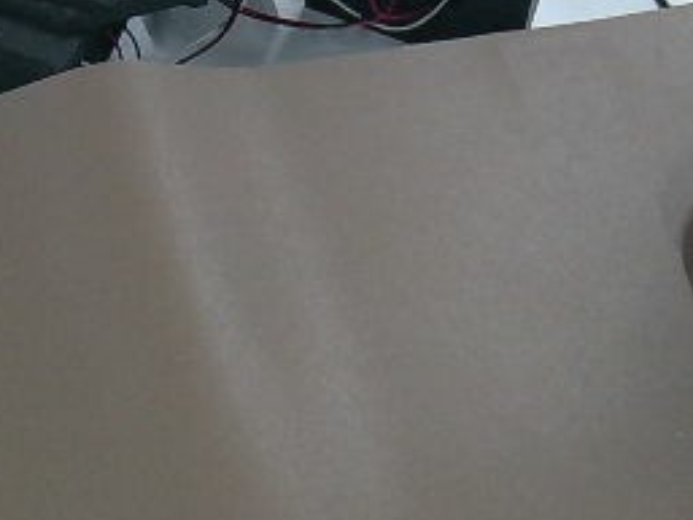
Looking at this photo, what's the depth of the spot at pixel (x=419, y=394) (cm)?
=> 41
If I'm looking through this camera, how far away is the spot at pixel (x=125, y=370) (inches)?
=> 16
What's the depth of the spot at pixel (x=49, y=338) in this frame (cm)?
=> 41
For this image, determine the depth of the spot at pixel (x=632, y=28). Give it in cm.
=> 51
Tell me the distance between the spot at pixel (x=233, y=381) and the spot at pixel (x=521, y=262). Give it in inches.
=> 4
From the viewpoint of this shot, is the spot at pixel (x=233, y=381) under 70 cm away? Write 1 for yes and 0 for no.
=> 1
